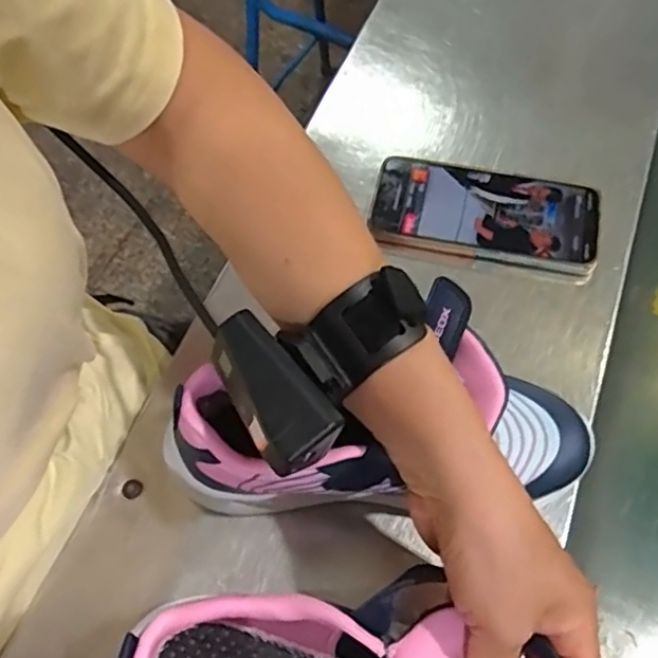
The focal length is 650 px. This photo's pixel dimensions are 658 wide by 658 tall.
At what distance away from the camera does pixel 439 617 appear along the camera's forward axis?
0.933 ft

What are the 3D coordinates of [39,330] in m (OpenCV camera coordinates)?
(-0.120, 0.001, 0.268)

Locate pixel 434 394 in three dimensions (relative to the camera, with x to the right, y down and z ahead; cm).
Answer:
(4.4, 2.7, 27.0)

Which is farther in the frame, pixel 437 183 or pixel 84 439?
pixel 437 183

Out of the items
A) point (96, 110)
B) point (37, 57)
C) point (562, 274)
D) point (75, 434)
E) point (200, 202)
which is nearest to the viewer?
point (37, 57)

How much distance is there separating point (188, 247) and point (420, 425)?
108.3cm

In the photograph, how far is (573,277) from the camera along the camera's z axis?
0.458 metres

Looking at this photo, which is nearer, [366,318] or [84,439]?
[366,318]

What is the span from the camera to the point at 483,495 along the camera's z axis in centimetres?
25.4

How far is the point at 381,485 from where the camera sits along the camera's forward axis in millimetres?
325

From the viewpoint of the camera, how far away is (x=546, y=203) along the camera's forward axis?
477 mm

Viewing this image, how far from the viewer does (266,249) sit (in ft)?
0.954

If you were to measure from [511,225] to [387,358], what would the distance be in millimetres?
237

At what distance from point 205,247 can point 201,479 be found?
970mm

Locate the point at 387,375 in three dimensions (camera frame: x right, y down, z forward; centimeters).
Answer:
(2.5, 1.9, 27.5)

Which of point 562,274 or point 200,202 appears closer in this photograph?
point 200,202

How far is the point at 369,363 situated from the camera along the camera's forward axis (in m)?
0.278

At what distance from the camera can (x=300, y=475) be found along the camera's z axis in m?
0.319

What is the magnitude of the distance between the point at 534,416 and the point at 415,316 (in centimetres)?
13.1

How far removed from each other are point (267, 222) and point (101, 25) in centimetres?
10.0

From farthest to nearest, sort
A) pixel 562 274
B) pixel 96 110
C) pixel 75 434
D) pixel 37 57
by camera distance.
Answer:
pixel 562 274 > pixel 75 434 > pixel 96 110 > pixel 37 57

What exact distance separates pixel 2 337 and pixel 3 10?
0.118m

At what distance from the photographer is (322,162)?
0.306m
